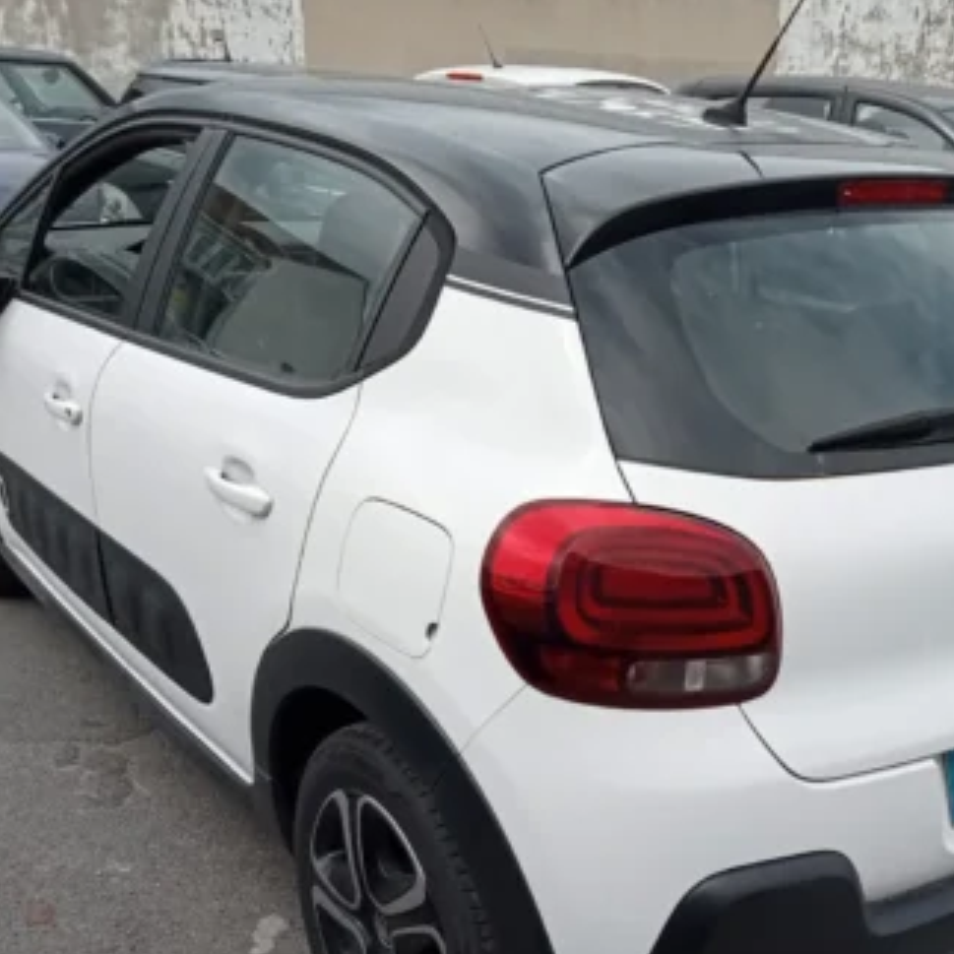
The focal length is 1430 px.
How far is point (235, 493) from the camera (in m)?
2.23
